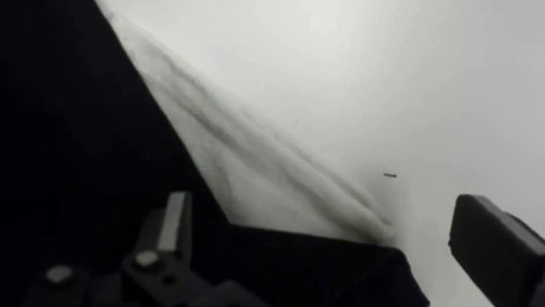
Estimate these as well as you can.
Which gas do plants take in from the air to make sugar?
carbon dioxide

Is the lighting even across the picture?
No, the upper part is bright while the left side is almost completely black.

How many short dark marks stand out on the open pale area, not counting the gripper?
There is one short dark mark.

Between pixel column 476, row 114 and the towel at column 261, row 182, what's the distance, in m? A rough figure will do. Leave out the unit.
0.09

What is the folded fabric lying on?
a pale, smooth surface

